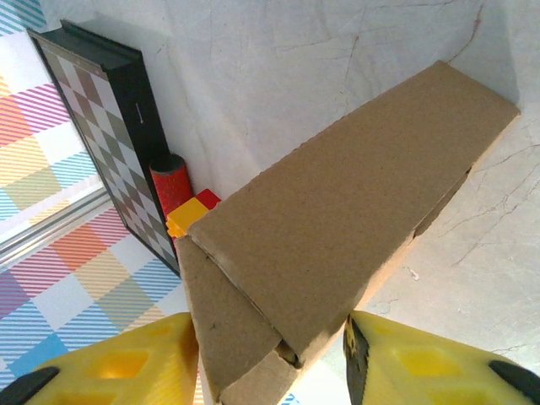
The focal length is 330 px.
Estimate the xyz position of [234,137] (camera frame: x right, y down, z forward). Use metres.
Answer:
(-0.027, -0.058, 0.291)

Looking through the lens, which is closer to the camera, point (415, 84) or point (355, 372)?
point (355, 372)

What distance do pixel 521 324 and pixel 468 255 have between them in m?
0.052

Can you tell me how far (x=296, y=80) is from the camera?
20.9 centimetres

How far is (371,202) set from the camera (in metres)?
0.095

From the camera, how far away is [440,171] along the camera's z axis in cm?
10.7

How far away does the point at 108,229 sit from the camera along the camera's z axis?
2.594 feet

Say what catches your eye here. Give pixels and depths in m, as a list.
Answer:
- red cylinder [170, 181]: 0.377 m
- box [337, 220]: 0.090 m

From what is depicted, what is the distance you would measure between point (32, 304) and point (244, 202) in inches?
30.74

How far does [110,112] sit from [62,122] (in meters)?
0.319

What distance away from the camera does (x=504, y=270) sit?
0.597 feet

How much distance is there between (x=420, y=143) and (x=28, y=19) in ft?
1.798

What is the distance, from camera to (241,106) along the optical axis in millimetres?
261

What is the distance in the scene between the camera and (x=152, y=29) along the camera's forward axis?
0.288m

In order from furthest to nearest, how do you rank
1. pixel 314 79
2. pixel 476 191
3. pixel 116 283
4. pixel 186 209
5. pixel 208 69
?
pixel 116 283
pixel 186 209
pixel 208 69
pixel 314 79
pixel 476 191

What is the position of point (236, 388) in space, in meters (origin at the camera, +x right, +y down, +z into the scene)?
(-0.006, 0.040, 0.072)

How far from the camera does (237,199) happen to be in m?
0.092

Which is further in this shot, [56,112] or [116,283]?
[116,283]
